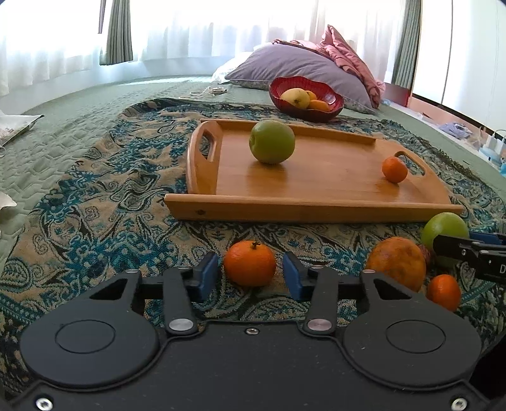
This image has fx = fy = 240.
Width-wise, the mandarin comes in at four centimetres.
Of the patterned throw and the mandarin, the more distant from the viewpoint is the patterned throw.
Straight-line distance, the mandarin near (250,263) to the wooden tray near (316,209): nine centimetres.
